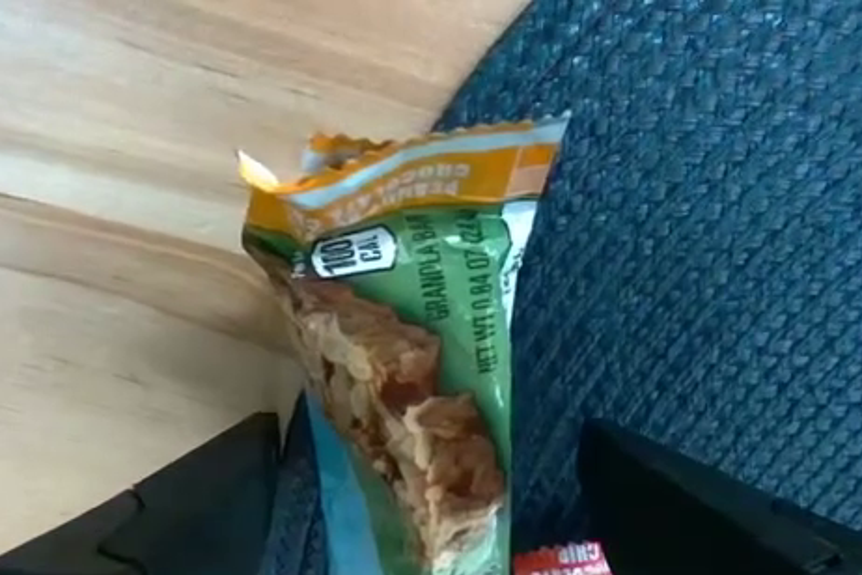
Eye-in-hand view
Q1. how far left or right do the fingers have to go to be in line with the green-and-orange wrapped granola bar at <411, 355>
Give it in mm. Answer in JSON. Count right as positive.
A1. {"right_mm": -7}

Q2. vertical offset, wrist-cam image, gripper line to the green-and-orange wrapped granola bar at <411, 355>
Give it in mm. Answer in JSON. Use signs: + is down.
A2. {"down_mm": -26}

